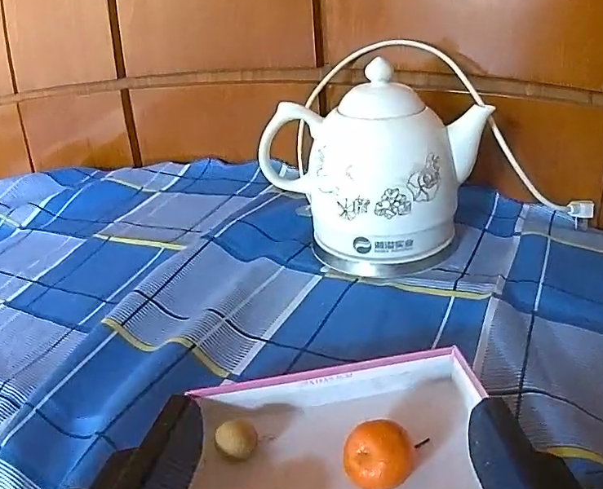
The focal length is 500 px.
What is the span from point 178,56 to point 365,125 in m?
0.430

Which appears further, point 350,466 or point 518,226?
point 518,226

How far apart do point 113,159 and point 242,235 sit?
0.489 m

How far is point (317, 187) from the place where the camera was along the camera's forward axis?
483mm

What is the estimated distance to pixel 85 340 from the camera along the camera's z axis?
0.401 m

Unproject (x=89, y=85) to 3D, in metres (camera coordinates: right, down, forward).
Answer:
(-0.401, -0.300, 0.852)

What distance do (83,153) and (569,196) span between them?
87.2 cm

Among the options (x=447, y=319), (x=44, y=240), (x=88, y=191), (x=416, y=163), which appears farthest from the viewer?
(x=88, y=191)

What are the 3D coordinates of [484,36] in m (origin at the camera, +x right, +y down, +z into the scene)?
(0.210, -0.247, 0.524)

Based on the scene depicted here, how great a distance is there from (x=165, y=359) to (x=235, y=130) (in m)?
0.470

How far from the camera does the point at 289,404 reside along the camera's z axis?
1.072 feet

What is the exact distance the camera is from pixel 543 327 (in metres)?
0.376

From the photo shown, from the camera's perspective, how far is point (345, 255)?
48.9cm

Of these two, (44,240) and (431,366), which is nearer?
(431,366)

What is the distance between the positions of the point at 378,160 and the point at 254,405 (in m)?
0.238

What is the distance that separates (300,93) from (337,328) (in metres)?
0.389

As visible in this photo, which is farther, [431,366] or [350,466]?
[431,366]

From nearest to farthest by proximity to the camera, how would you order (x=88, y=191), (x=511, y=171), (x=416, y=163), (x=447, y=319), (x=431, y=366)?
(x=431, y=366) < (x=447, y=319) < (x=416, y=163) < (x=511, y=171) < (x=88, y=191)

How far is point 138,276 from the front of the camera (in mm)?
525

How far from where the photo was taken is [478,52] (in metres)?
0.537

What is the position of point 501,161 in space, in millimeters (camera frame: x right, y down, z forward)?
(249, -106, 588)

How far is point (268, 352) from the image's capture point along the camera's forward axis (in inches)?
15.57

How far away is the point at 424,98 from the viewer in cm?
59.5
